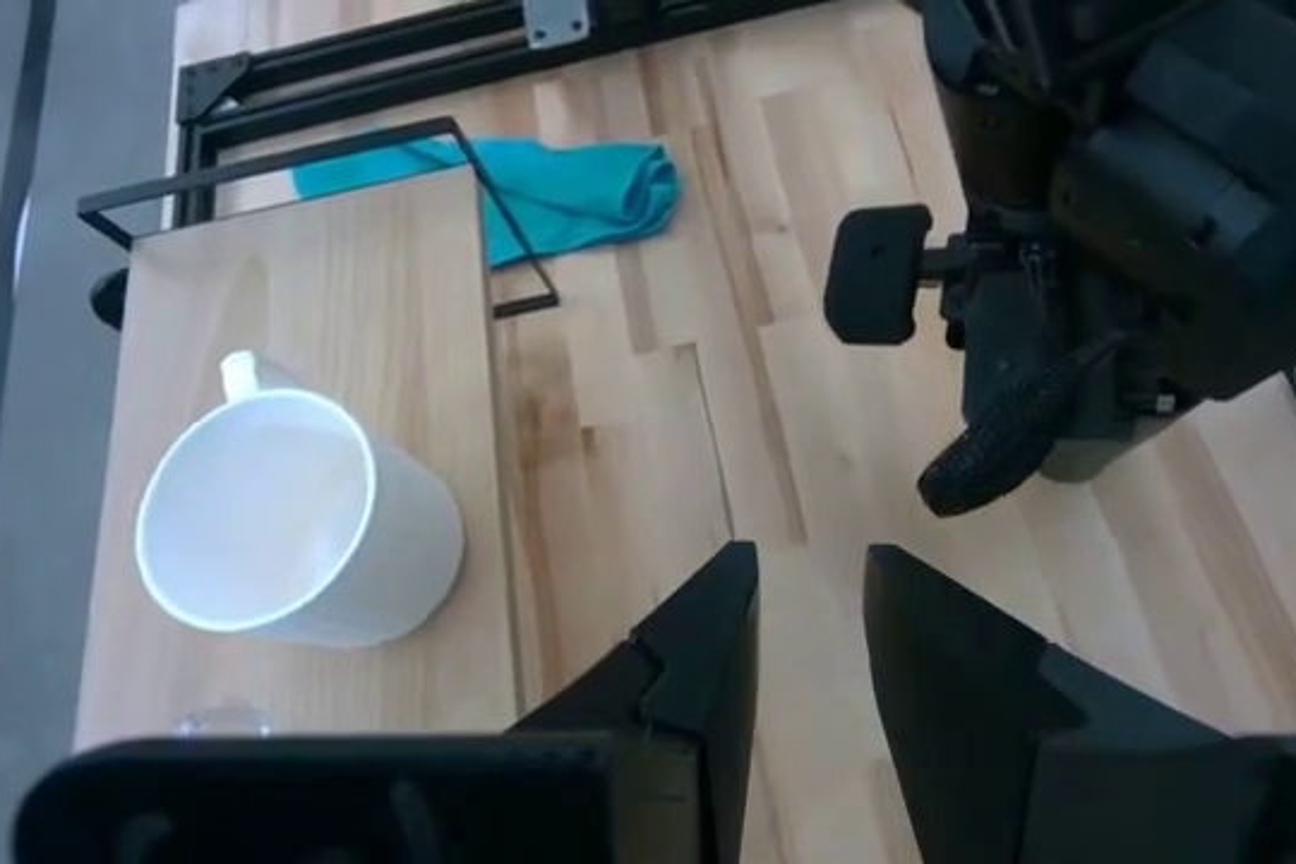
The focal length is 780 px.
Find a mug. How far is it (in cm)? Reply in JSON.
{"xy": [291, 522], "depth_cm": 30.9}
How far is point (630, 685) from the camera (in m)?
0.066
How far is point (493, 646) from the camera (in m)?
0.332
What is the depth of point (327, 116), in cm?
63.9
